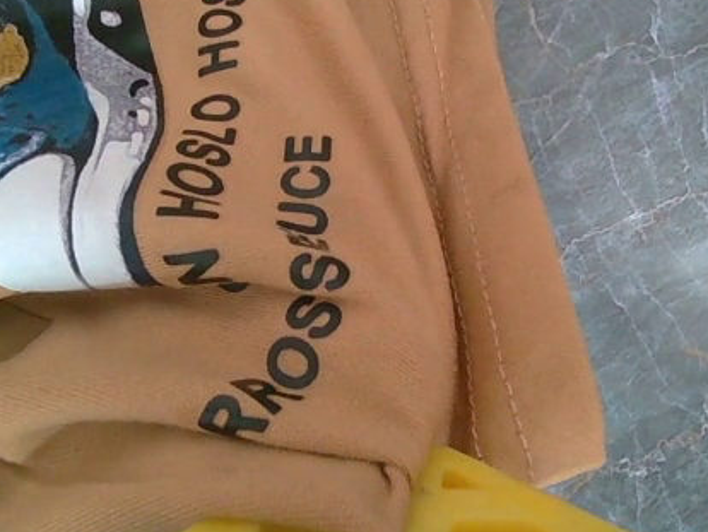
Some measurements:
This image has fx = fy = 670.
Q: From where this photo was taken, how far away is the point at 452,178 in meters? Digits only.
A: 0.131
Q: Can you tell how far the point at 414,496 is from the camera in meters? Digits only.
A: 0.076
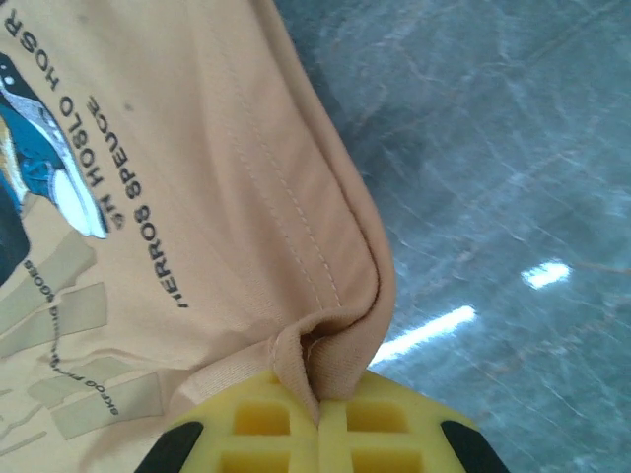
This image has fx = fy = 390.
Q: From where this photo was taken, how far away is the point at 402,243 in meters? Digits only.
A: 0.153
Q: Can you tell how far the point at 591,203 is from the camera in meters? Digits only.
A: 0.138
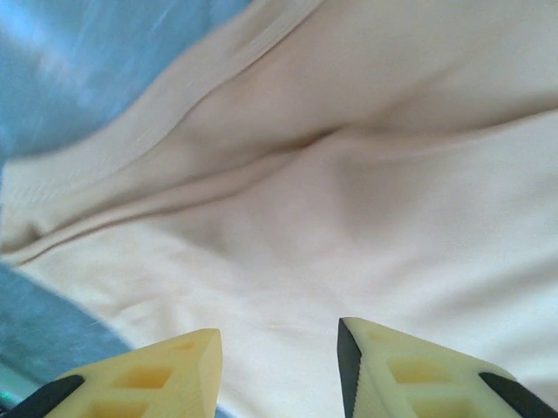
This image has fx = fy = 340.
Q: From where this photo was taken, how far away is the point at 556,102 in meters? Digits only.
A: 0.104
Q: Can you tell how far the point at 420,326 is from the camera in meters? Digits only.
A: 0.140
